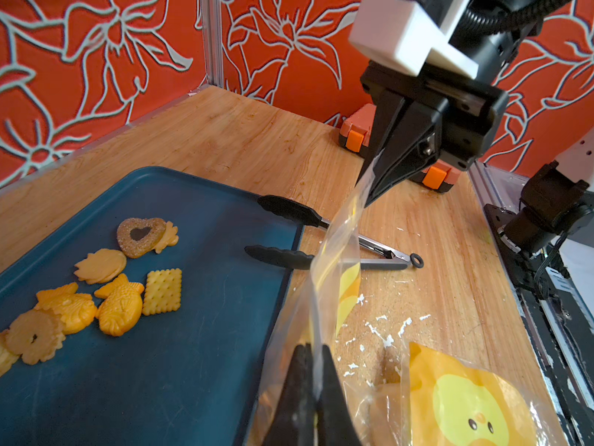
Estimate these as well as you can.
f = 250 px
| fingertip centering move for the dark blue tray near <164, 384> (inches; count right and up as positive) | (-5.2, -5.2) |
